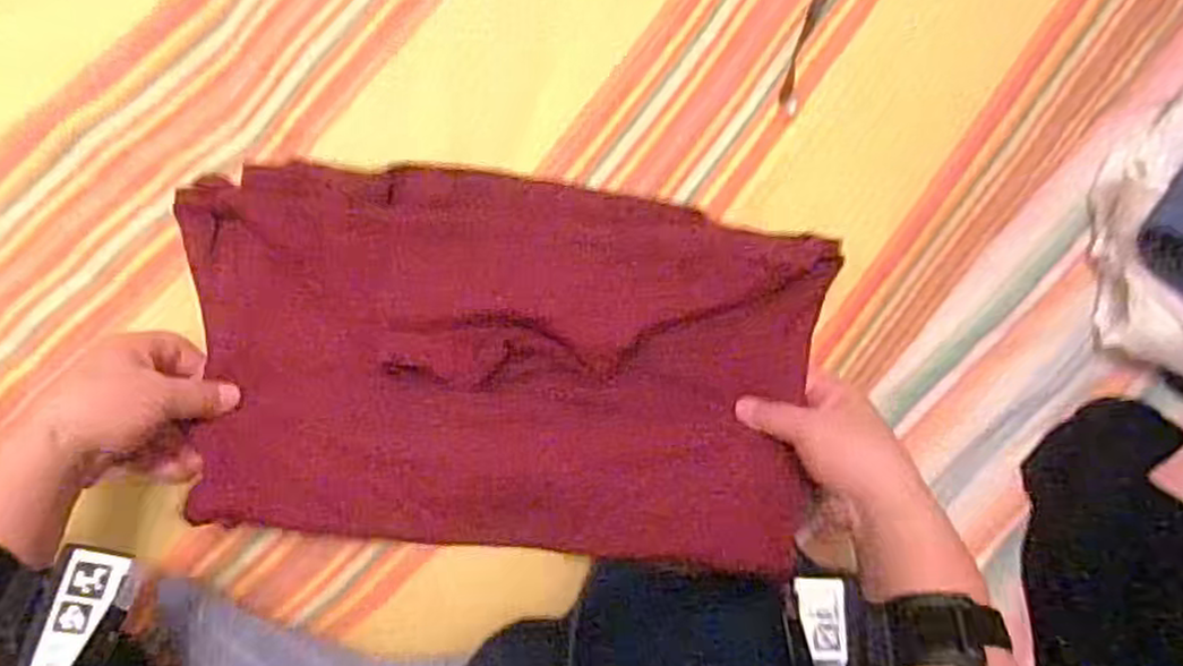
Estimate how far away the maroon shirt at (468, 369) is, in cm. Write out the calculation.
Opposite edges: (173, 210), (841, 269)
Real span: about 39.7 cm
Apparent span = sqrt((841 - 173)^2 + (269 - 210)^2) = 671 px
Focal length: about 790 px
Depth = focal length * real span / apparent span = 790 * 39.7 / 671 = 46.7 cm
